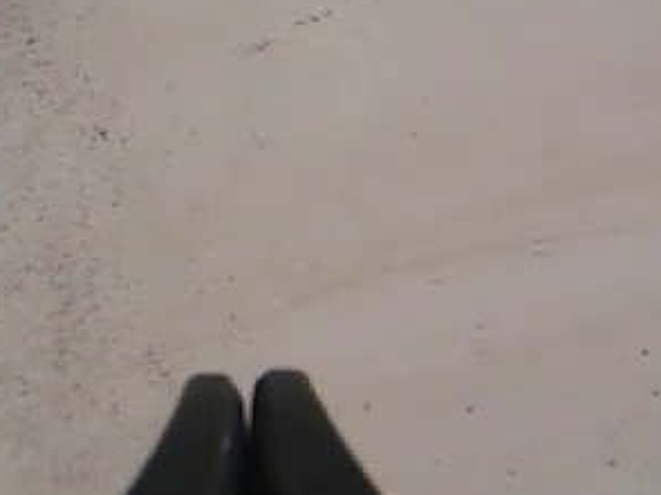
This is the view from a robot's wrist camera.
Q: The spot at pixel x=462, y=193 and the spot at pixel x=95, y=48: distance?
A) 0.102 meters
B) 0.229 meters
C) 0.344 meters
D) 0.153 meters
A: A) 0.102 meters
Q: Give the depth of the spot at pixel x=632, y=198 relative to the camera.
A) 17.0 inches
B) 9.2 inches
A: B) 9.2 inches
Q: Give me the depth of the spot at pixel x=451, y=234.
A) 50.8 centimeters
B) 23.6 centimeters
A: B) 23.6 centimeters
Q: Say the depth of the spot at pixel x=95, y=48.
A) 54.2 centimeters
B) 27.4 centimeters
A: B) 27.4 centimeters
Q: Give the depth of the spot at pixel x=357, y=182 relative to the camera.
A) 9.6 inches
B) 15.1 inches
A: A) 9.6 inches
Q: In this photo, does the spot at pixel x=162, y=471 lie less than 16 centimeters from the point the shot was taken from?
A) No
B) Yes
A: B) Yes
